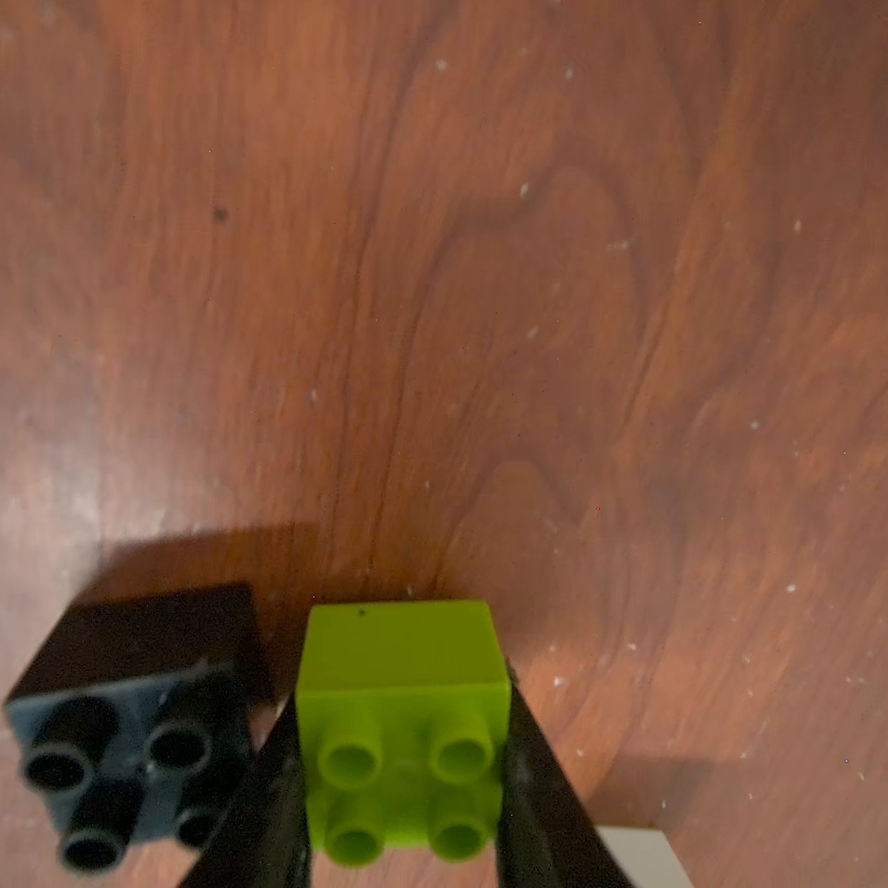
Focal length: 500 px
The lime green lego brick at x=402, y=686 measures three centimetres across.
